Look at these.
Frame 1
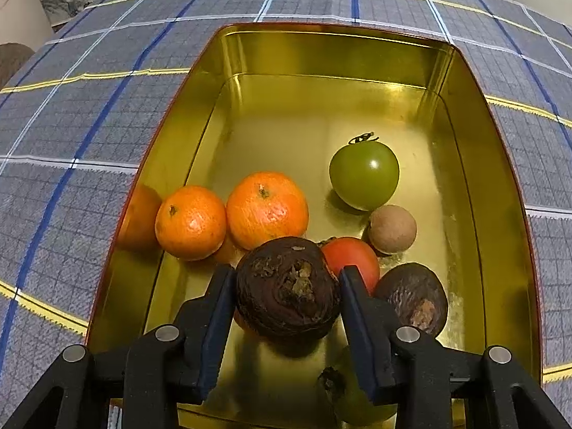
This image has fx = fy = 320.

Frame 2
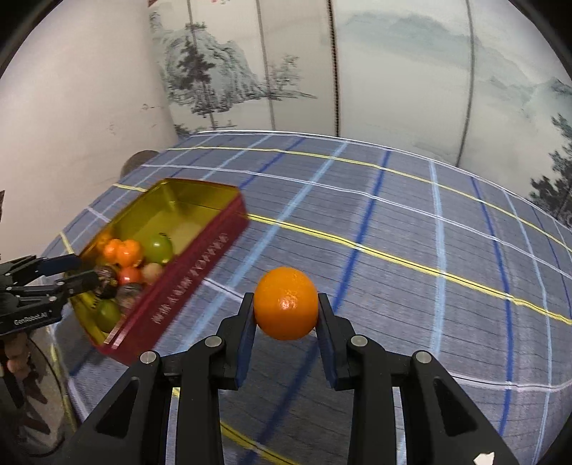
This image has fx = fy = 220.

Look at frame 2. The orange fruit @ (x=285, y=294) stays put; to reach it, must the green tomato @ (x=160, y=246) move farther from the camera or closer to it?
Closer.

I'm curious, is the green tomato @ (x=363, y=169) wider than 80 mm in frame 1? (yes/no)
No.

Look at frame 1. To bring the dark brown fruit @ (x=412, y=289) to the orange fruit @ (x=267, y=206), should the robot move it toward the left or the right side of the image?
Left.

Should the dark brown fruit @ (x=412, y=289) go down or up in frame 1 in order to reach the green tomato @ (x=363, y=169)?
Up.

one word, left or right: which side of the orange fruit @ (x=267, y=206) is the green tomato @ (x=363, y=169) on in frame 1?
Right.

